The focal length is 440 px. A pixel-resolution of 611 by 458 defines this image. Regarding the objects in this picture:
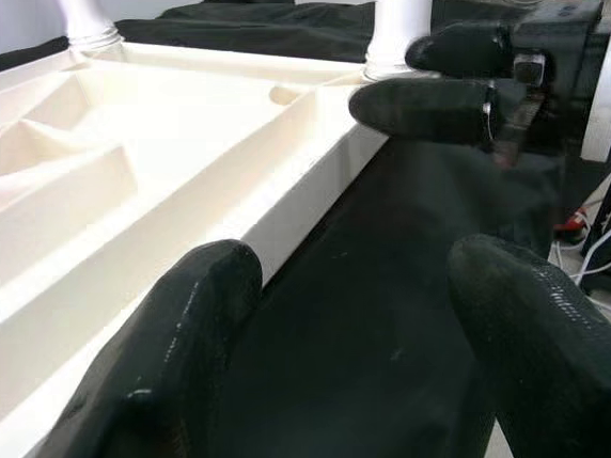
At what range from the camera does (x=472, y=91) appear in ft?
0.505

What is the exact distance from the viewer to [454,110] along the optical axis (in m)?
0.158

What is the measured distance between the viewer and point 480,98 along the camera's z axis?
15.1 centimetres

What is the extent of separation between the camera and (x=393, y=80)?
0.587ft

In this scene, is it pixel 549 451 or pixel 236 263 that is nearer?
pixel 549 451

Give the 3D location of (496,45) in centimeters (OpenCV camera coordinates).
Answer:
(9.1, -8.7, 20.1)

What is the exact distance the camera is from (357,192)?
0.778 ft

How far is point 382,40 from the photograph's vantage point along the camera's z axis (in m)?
0.257

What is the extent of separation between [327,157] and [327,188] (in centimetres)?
1.5

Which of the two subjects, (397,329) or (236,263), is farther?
(397,329)

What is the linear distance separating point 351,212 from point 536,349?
6.41 inches

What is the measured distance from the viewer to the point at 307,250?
20.2cm

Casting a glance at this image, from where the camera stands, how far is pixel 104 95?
1.049 feet

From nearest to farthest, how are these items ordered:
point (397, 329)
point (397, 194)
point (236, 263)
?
point (236, 263), point (397, 329), point (397, 194)

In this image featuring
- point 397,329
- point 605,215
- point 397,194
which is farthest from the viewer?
point 605,215

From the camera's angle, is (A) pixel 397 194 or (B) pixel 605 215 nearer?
(A) pixel 397 194

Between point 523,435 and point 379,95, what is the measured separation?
143mm

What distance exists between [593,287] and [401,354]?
93.3 cm

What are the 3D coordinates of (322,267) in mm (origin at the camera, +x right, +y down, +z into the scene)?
(8, 17, 194)

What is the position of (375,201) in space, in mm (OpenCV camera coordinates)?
(38, -15, 231)

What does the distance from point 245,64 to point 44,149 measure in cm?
13.9

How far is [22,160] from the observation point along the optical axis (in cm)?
24.1

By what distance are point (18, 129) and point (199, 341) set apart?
0.245m
